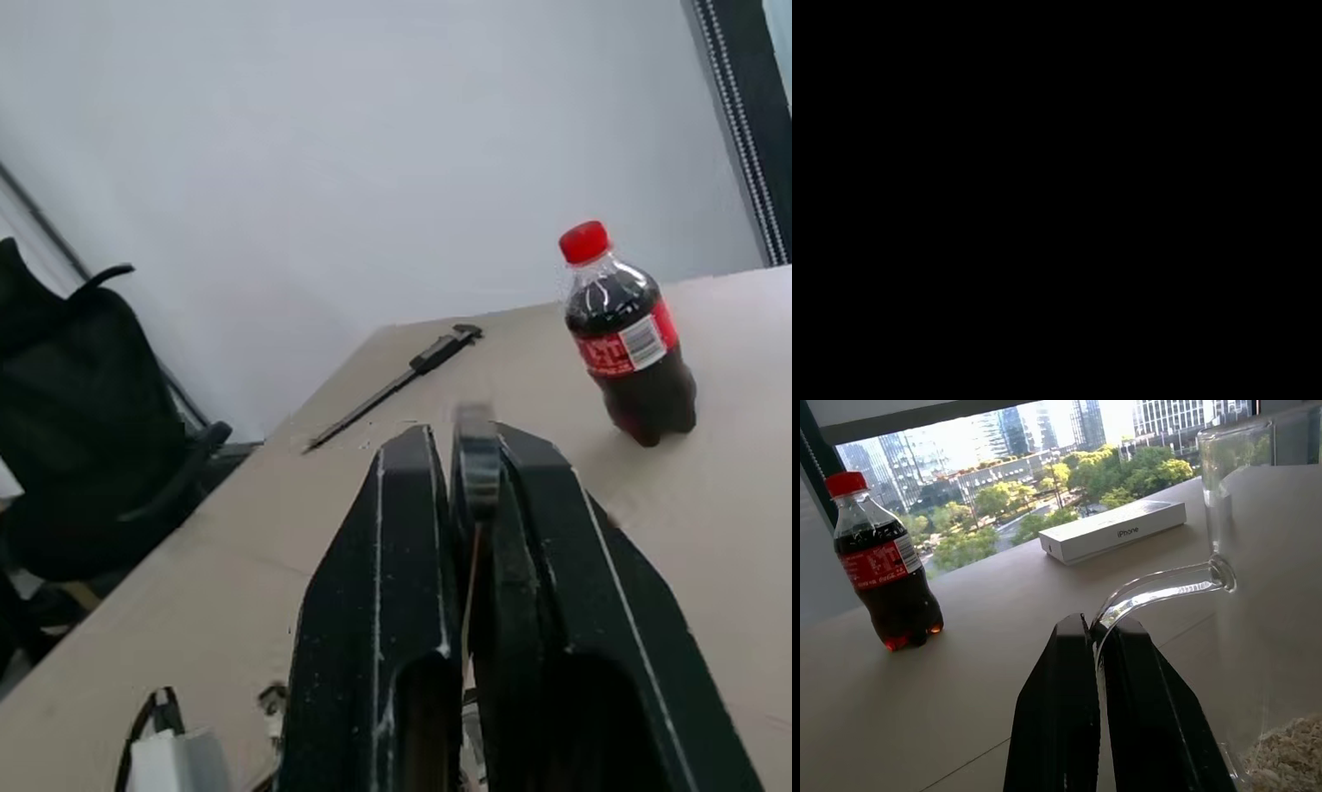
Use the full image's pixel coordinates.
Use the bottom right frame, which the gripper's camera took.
camera to pixel x=1069, y=565 distance pls
412 millimetres.
What distance separates the white box at pixel x=1115, y=530 from pixel x=894, y=640?
283 millimetres.
How far would I have to move to get from pixel x=953, y=773 to pixel x=1069, y=565 in a straight line?
287 millimetres.
How far is it from pixel x=1166, y=511 over to pixel x=1080, y=537?
125 millimetres.
Does pixel x=953, y=773 lie farther from the camera than the white box at pixel x=1115, y=530? Yes or no?
No.
